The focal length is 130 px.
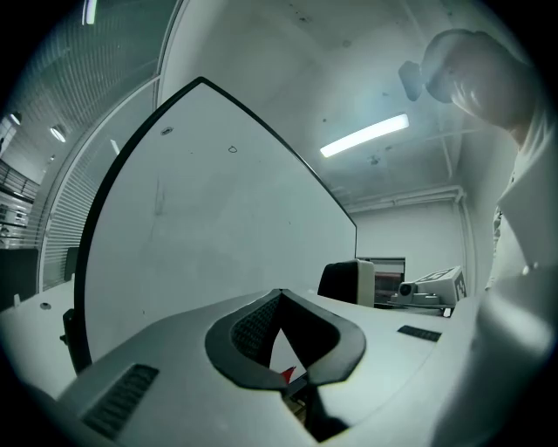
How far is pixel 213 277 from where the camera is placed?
0.738 ft

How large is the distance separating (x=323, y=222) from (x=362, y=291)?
48.8 cm

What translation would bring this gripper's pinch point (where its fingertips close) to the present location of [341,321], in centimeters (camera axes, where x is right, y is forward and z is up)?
(2.5, -5.3, 0.2)

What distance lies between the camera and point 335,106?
1561mm

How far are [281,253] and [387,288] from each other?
2.934 meters

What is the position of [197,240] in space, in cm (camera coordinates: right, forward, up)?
(-14.7, 21.3, -3.0)

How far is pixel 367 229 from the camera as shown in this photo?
2.526 meters

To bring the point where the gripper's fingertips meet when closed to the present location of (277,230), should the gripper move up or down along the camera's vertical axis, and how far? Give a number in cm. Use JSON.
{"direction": "up", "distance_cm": 3.7}

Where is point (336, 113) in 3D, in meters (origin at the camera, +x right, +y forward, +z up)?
(0.926, 1.659, 1.773)

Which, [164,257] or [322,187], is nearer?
[164,257]

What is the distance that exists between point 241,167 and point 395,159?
2.588 m

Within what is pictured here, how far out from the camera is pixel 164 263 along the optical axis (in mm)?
169

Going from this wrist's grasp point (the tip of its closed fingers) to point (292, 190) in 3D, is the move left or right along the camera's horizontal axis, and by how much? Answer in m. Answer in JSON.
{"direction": "right", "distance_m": 0.034}

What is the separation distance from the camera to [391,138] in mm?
1287

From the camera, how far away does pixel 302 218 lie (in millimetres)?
441

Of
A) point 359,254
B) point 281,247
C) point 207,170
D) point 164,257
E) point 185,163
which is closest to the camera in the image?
point 164,257

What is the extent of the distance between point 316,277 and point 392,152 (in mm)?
2353

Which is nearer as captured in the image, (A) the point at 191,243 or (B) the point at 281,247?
(A) the point at 191,243

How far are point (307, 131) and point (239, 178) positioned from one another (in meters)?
2.511

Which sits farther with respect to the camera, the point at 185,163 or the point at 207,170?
the point at 207,170

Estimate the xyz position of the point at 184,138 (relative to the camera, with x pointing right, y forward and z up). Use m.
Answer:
(-0.187, 0.199, 0.169)

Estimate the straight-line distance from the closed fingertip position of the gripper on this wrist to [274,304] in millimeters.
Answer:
22

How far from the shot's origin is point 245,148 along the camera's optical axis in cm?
30.2

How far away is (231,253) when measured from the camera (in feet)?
0.846

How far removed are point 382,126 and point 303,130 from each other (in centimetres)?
143.0

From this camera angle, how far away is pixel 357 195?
255.1cm

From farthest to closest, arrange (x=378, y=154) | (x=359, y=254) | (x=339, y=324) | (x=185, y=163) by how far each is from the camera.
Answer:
(x=359, y=254), (x=378, y=154), (x=185, y=163), (x=339, y=324)
